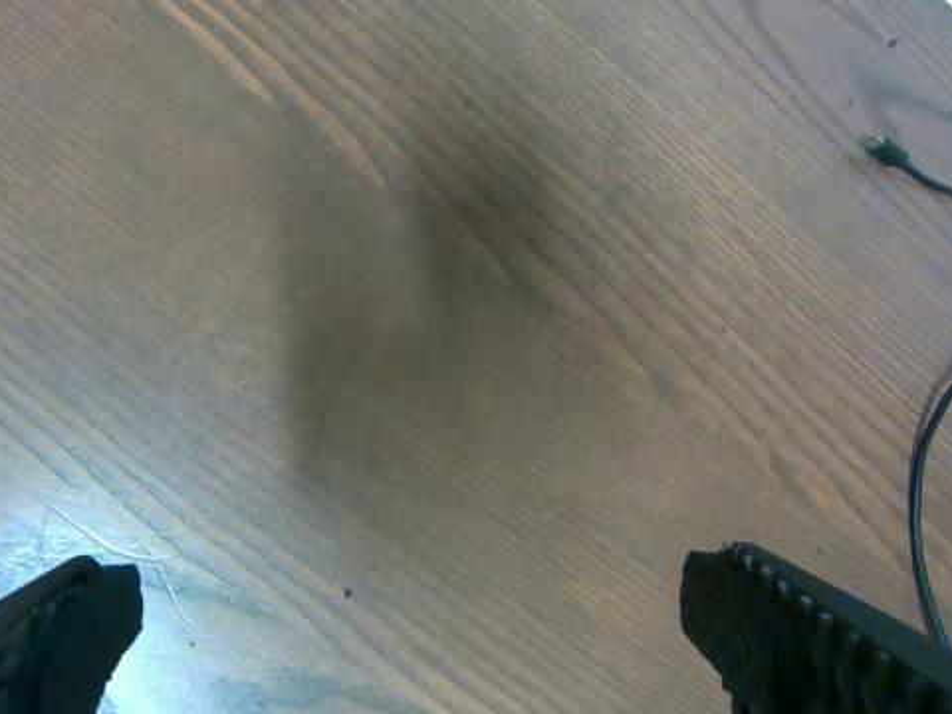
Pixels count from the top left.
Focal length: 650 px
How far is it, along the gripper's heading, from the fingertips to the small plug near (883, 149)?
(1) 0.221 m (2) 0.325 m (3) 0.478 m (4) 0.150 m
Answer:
2
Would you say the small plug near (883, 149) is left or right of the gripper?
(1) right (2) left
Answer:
1
